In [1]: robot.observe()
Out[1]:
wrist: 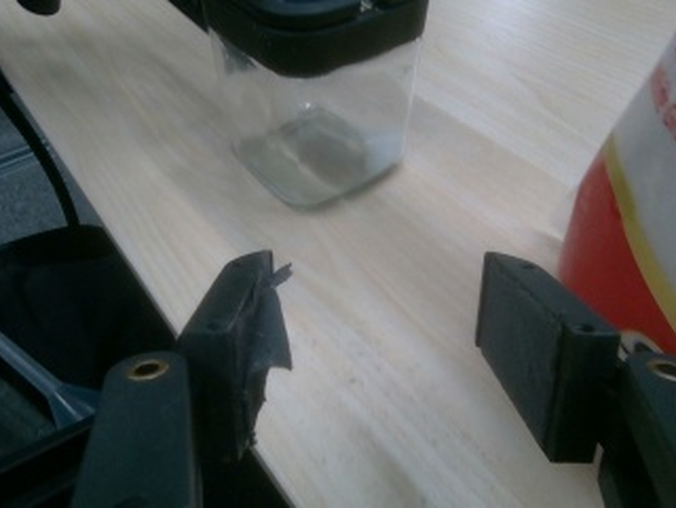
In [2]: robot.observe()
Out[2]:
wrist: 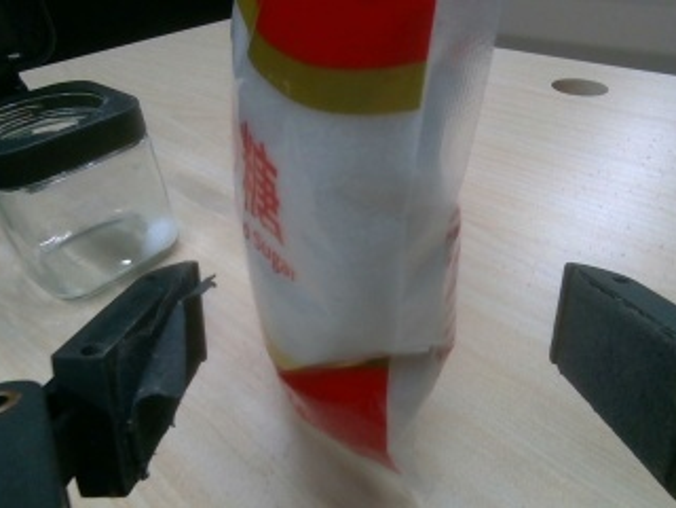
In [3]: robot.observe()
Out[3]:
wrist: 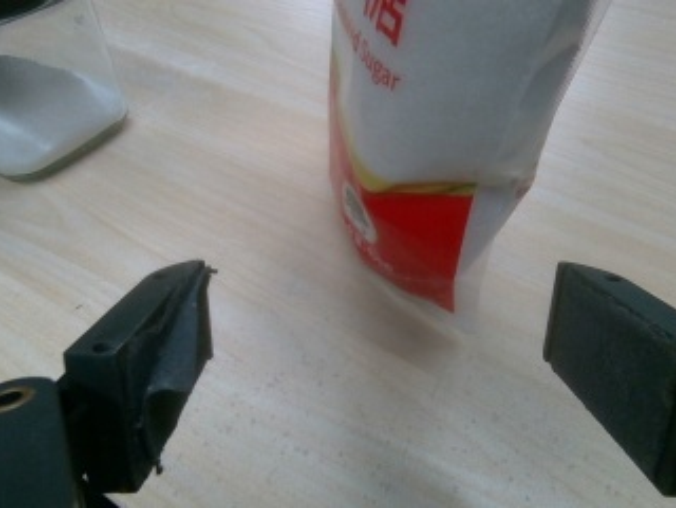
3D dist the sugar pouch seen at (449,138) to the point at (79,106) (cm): 18.3
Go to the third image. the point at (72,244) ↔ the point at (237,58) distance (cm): 16.7
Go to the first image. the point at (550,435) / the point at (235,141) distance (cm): 18.6
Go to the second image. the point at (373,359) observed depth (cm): 11.4
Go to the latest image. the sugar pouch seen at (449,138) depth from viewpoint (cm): 11.1
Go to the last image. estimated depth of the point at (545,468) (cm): 13.9
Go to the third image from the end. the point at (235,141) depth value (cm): 21.8
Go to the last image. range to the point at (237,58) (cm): 29.4
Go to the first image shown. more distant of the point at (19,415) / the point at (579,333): point at (19,415)
